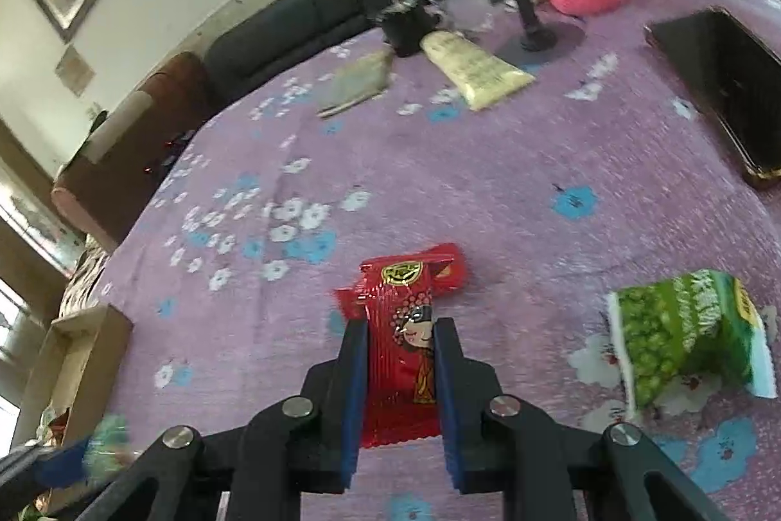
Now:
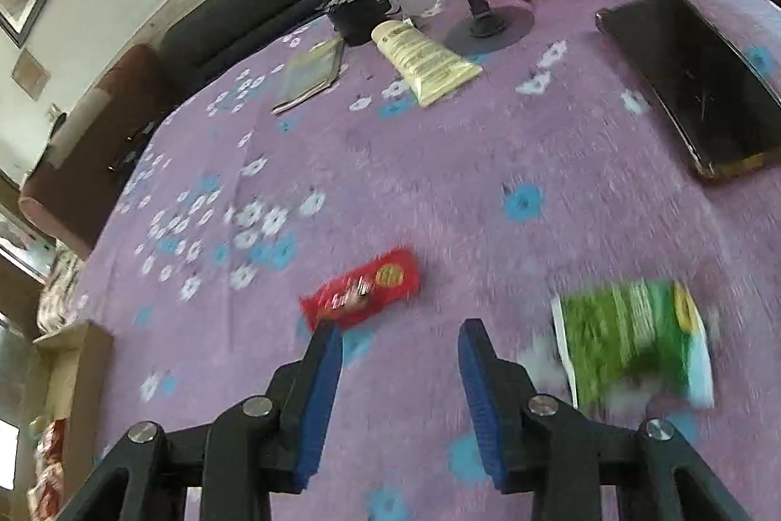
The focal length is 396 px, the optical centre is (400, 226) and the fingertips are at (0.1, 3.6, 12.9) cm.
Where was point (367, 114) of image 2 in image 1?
[415, 119]
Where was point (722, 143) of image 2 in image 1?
[771, 147]
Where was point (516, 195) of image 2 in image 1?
[567, 196]
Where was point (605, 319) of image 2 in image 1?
[665, 310]
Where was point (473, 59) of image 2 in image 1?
[523, 69]
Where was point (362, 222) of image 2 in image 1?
[407, 220]
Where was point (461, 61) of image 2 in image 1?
[512, 69]
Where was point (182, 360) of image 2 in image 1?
[203, 350]
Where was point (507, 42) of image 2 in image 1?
[557, 54]
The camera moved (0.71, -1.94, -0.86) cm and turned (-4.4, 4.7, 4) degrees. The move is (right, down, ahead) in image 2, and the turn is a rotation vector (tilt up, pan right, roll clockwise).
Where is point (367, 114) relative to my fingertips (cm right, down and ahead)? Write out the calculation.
Match in image 1: (415, 119)
Lens distortion: small
Without the rotation = (415, 119) rotated by (4.4, -4.7, -4) degrees = (374, 86)
Shift in y = 86 − 114 = -28 px
Pixels from centre = 86 − 226 = -140 px
Depth = (focal length × move down − pixels from centre × move ahead) ÷ shift = (396 × (-1.94) − (-140) × (-0.86)) ÷ (-28) = (-768.24 − 120.4) ÷ (-28) = -888.64 ÷ (-28) = 31.7 cm
Right of the camera ≈ -2.8 cm
Down from the camera ≈ -9.2 cm
From the fingertips = (right, down, depth) − fingertips = (-2.8, -9.2, 31.7) − (0.1, 3.6, 12.9) = (-2.9, -12.8, 18.8) cm
Would closing now pinch that exact spot? no
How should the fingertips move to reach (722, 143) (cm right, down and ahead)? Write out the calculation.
Match in image 1: (771, 147)
Lens distortion: too large to triangulate
Depth by eye ≈ 14.3 cm
Right of the camera ≈ 15.8 cm
Down from the camera ≈ -4.1 cm
From the fingertips = (right, down, depth) − fingertips = (15.8, -4.1, 14.3) − (0.1, 3.6, 12.9) = (15.7, -7.7, 1.4) cm
Would closing now pinch that exact spot? no
